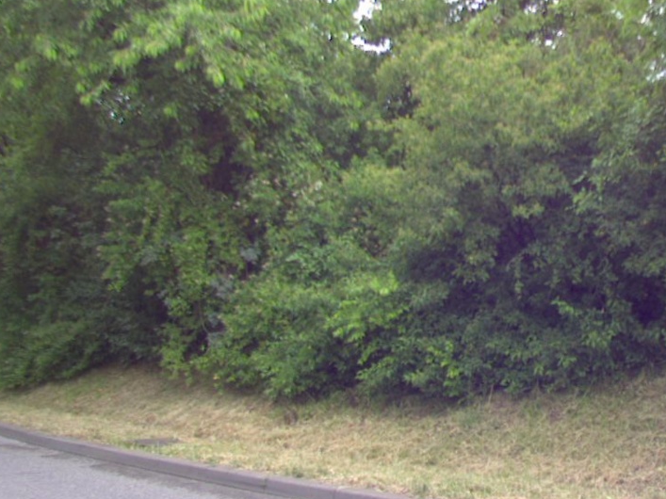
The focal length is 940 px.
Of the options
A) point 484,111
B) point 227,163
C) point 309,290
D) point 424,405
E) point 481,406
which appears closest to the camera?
point 484,111

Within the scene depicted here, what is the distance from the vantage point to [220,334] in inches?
585

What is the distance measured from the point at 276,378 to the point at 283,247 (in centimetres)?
233

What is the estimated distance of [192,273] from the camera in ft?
44.2

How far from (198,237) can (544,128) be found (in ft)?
20.7

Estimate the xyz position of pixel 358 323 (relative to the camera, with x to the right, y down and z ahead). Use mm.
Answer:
(306, 822, 10784)

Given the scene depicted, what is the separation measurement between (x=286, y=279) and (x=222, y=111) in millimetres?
2591

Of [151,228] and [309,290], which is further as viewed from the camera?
[151,228]

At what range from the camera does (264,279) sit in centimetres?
1326

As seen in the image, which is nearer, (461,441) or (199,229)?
(461,441)

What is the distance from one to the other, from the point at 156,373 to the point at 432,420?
25.5 ft

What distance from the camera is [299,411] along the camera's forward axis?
37.8ft

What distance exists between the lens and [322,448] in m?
10.3

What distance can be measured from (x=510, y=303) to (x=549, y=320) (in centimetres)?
46

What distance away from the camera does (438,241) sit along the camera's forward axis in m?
11.0

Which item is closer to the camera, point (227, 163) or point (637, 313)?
point (637, 313)

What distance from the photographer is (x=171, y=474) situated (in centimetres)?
960

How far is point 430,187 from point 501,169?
71 cm

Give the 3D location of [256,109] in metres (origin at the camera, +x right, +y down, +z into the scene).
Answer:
(-0.99, -1.86, 13.50)

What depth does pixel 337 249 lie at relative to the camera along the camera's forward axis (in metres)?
11.5

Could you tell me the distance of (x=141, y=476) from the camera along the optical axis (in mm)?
9785

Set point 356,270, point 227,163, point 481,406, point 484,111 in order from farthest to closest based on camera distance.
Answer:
point 227,163 → point 356,270 → point 481,406 → point 484,111

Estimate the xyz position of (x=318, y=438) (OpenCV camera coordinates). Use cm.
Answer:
(-14, 208, 1069)
